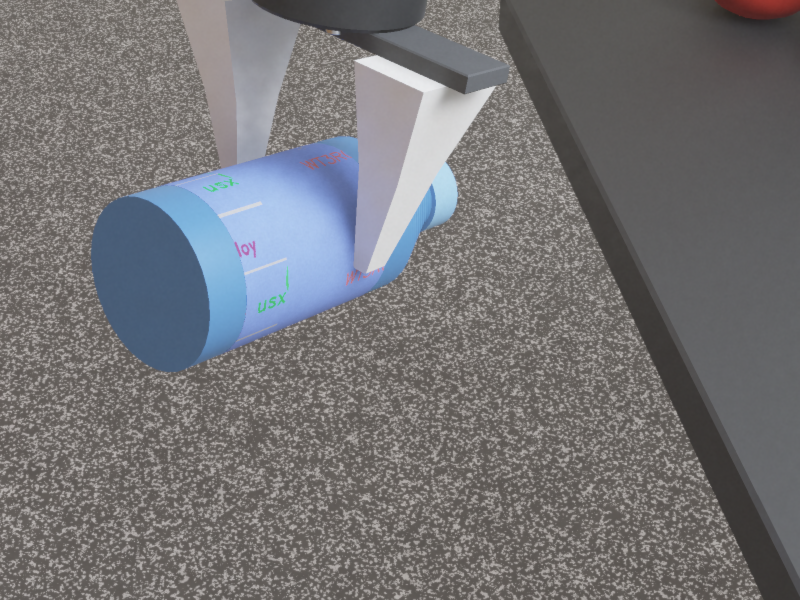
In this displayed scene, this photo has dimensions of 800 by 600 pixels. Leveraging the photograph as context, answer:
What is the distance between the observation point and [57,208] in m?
2.325

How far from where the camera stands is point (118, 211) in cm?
39.9

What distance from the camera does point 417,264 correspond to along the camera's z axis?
2207 mm

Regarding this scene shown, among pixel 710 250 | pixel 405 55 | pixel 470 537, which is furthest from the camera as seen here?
pixel 470 537

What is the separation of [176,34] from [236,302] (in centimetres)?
262.0

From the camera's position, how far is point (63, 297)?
2114mm

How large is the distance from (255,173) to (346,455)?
4.721ft

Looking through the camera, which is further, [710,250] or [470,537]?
[470,537]

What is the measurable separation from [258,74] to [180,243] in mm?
84

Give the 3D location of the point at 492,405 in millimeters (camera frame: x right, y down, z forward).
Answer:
(138, 158, 1921)

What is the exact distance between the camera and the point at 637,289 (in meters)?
0.593

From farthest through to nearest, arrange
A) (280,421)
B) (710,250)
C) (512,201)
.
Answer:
(512,201) → (280,421) → (710,250)

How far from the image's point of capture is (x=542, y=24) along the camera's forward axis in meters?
0.791

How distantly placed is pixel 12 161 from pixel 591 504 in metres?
1.331

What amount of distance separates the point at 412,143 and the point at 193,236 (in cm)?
7.1

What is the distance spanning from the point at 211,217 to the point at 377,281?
0.262ft

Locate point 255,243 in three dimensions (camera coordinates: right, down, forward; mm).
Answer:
(-45, -17, 396)

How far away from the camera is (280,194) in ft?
1.349

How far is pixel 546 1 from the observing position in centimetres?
81.8

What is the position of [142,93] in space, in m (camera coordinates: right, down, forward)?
(-0.536, -0.430, 2.677)

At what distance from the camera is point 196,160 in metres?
2.467

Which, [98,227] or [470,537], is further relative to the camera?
[470,537]
